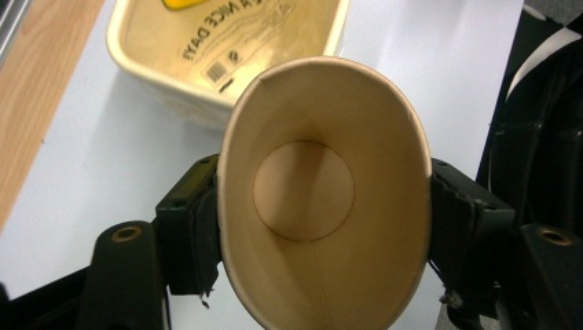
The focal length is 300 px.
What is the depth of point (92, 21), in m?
0.376
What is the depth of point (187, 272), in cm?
7.0
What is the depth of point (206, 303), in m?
0.328
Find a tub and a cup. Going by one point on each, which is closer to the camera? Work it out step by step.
Tub: at (205, 41), depth: about 31.4 cm
Cup: at (323, 200), depth: about 15.7 cm
Compare the depths: 15.7 < 31.4
Answer: cup
